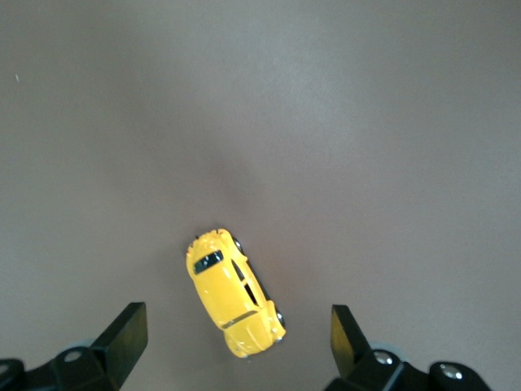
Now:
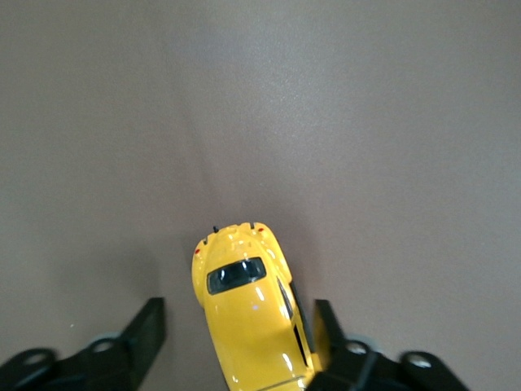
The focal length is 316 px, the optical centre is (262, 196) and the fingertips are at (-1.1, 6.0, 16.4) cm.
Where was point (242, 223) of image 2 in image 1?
[211, 230]
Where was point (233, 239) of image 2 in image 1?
[206, 241]
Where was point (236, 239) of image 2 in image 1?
[207, 241]
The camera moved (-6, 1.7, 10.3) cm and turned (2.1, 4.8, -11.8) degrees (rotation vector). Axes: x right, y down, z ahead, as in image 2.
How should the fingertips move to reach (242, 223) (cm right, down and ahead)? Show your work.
Match in image 1: (211, 230)
Lens distortion: small
With the camera's turn undone = (211, 230) rotated by (-2.1, -4.8, 11.8) degrees = (176, 228)
Shift in x = 176 - 242 = -66 px
Pixels from centre = 176 - 262 = -86 px
Depth = (focal length × move right - pixels from centre × move ahead) / shift = (316 × (-6) - (-86) × 10.3) / (-66) = (-1896 - (-885.8)) / (-66) = -1010.2 / (-66) = 15.3 cm
Right of the camera = (x - centre x) × depth / focal length = (242 - 262) × 15.3 / 316 = -1.0 cm
Down from the camera = (y - centre y) × depth / focal length = (223 - 196) × 15.3 / 316 = 1.3 cm
From the fingertips = (right, down, depth) - fingertips = (-1.0, 1.3, 15.3) - (-1.1, 6.0, 16.4) = (0.1, -4.7, -1.1) cm
Would the fingertips close on that exact spot? no
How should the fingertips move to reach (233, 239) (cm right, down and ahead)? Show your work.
Match in image 1: (206, 241)
Lens distortion: small
With the camera's turn undone = (206, 241) rotated by (-2.1, -4.8, 11.8) degrees = (169, 238)
Shift in x = 169 - 233 = -64 px
Pixels from centre = 169 - 262 = -93 px
Depth = (focal length × move right - pixels from centre × move ahead) / shift = (316 × (-6) - (-93) × 10.3) / (-64) = (-1896 - (-957.9)) / (-64) = -938.1 / (-64) = 14.7 cm
Right of the camera = (x - centre x) × depth / focal length = (233 - 262) × 14.7 / 316 = -1.3 cm
Down from the camera = (y - centre y) × depth / focal length = (239 - 196) × 14.7 / 316 = 2.0 cm
From the fingertips = (right, down, depth) - fingertips = (-1.3, 2.0, 14.7) - (-1.1, 6.0, 16.4) = (-0.2, -4.0, -1.7) cm
Would the fingertips close on that exact spot? no
